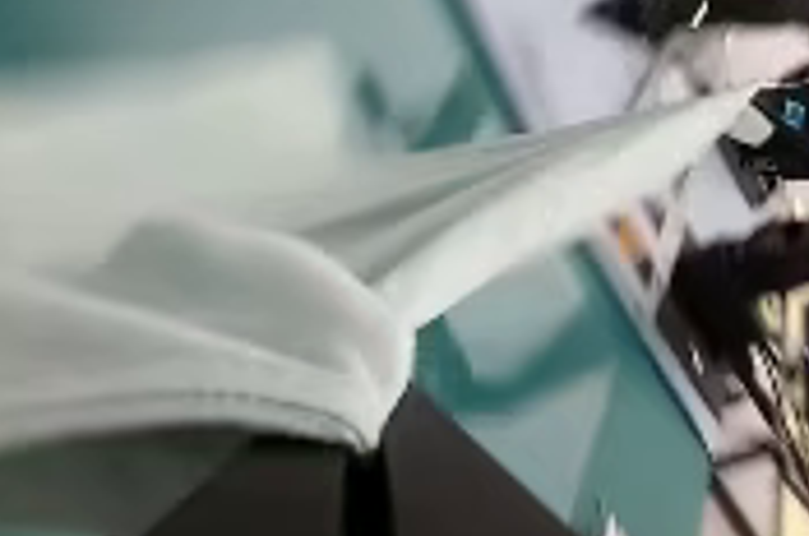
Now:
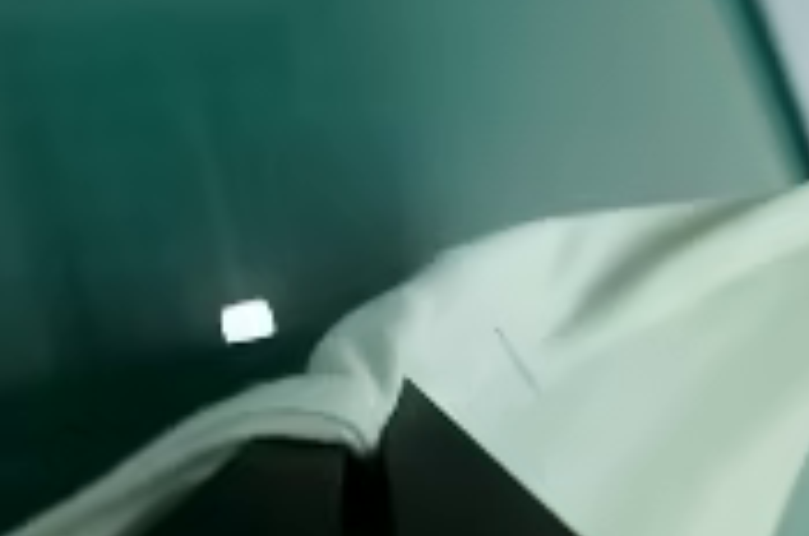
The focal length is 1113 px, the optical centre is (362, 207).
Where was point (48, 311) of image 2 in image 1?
out of view
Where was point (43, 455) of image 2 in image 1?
out of view
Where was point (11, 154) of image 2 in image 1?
out of view
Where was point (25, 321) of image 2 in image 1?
out of view
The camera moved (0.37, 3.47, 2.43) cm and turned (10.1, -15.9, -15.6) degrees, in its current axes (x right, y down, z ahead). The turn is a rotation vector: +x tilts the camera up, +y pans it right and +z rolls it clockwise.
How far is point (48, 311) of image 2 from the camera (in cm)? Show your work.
Same point in image 1: out of view, so can't triangulate
Estimated depth ~ 45.0 cm
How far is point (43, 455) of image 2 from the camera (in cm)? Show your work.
Same point in image 1: out of view, so can't triangulate
Estimated depth ~ 43.0 cm
